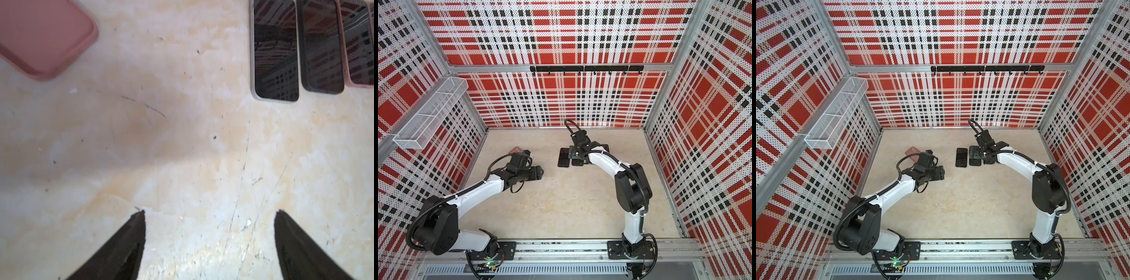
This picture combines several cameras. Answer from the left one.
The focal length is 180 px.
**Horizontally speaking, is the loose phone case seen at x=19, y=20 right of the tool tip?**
no

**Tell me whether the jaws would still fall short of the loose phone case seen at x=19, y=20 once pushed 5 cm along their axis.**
yes

